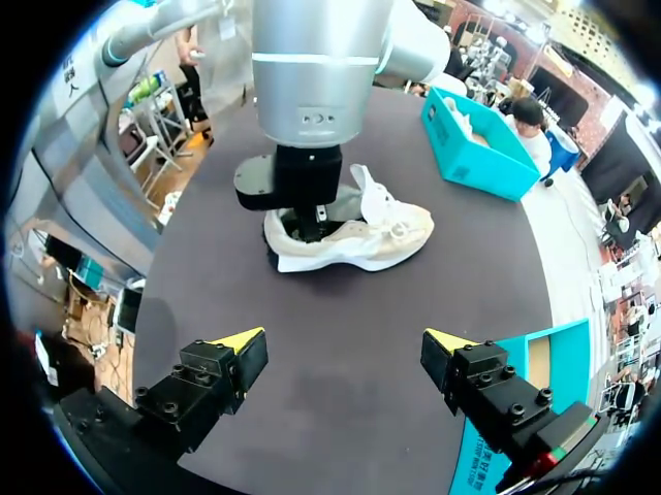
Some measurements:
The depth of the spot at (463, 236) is 17 inches.
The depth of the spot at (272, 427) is 9 inches.
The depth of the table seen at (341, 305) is 13 inches.
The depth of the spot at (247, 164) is 9 inches.
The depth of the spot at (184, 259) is 13 inches.
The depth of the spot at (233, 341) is 4 inches.
